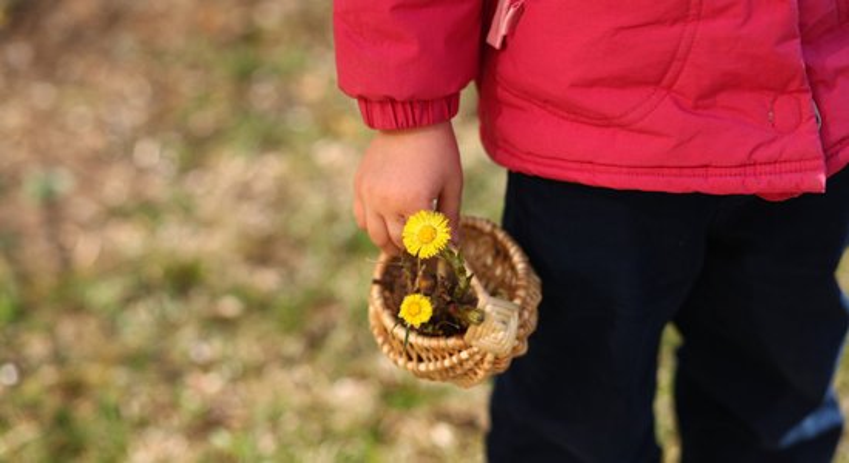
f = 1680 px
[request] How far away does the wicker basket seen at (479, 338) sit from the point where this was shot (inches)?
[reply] roughly 42.6 inches
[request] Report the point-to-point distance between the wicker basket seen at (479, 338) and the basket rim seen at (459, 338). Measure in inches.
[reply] roughly 1.0 inches
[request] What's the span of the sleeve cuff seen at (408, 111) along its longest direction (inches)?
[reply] roughly 2.5 inches
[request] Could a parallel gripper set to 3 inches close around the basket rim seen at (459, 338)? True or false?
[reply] false
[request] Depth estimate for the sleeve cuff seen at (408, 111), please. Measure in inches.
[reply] roughly 42.8 inches
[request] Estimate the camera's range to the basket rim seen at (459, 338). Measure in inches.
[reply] roughly 43.5 inches
